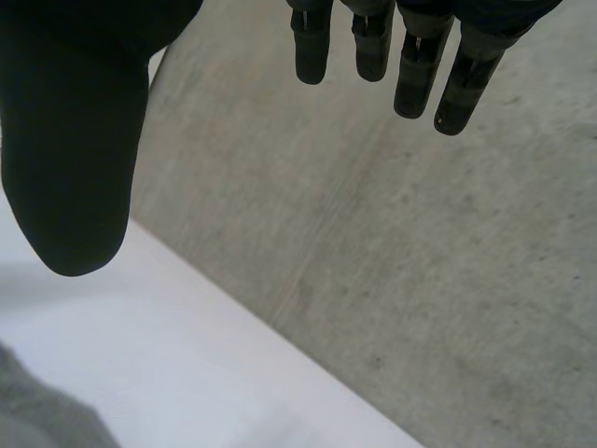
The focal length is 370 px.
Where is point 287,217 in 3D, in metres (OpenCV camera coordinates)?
(-0.015, -0.008, 0.747)

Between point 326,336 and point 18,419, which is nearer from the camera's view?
point 18,419

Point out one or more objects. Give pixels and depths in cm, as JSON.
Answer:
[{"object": "towel", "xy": [37, 411], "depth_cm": 35.0}]

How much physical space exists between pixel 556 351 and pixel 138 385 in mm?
593

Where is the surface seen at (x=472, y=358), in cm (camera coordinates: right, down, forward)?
(29.0, 22.5, 59.6)

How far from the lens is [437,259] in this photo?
2.050 ft

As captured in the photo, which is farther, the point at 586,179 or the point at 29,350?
the point at 586,179

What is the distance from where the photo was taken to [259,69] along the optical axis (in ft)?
2.58

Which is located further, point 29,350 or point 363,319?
point 363,319

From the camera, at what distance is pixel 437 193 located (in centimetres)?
63.0

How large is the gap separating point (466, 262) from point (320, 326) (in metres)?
0.29

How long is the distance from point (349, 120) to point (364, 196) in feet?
0.49

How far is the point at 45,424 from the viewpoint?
34.1 cm

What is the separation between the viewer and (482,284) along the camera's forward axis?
59.4 centimetres

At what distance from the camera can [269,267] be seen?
76.0cm

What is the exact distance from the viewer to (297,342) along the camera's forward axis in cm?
72.7

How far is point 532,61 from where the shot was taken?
0.58 meters

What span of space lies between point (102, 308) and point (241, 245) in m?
0.31
